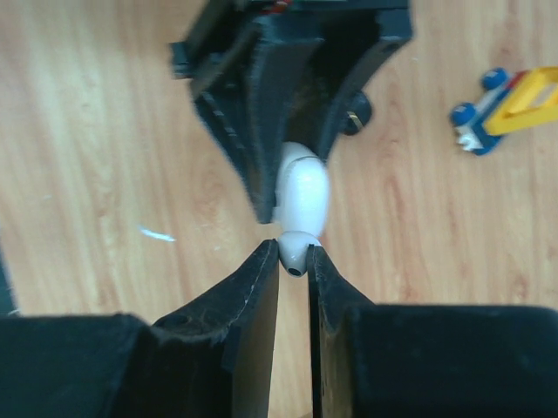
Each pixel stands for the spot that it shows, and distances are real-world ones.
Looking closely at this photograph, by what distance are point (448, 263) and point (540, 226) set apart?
169 mm

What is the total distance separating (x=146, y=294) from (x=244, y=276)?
263 mm

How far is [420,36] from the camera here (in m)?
0.40

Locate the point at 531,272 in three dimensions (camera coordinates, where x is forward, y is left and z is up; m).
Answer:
(0.494, -0.353, -0.089)

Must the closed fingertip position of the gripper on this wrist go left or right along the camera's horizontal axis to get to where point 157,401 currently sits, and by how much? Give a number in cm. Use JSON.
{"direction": "left", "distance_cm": 1.8}

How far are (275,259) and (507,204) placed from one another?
1.499 feet

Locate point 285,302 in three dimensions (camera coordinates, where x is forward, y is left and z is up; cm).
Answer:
(38.2, -0.8, -9.5)

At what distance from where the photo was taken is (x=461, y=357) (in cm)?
3.0

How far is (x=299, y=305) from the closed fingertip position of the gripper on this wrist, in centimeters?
25.2

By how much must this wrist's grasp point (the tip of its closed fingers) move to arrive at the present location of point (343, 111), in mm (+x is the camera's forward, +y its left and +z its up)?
(35, -27, 66)

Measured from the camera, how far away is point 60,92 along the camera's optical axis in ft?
1.00

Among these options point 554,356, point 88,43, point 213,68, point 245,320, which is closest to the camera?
point 554,356

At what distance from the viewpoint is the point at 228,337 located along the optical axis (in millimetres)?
59

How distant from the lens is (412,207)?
42.1 cm

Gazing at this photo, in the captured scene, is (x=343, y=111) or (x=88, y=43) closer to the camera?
(x=343, y=111)

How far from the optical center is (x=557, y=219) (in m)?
0.50

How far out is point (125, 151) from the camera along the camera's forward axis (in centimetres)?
32.2

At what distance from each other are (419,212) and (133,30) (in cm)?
33.9

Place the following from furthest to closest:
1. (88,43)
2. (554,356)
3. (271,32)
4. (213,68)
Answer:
(88,43) > (213,68) > (271,32) > (554,356)

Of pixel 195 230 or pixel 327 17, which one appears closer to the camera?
pixel 327 17

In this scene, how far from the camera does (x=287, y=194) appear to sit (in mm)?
189

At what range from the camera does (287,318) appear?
1.261 ft

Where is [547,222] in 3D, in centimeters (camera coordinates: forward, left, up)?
(49.7, -38.0, -1.9)

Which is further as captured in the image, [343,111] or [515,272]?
[515,272]

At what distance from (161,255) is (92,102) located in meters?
0.14

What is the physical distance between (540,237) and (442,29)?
0.32m

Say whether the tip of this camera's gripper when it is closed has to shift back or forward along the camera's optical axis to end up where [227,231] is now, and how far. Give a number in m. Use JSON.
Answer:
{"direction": "forward", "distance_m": 0.207}
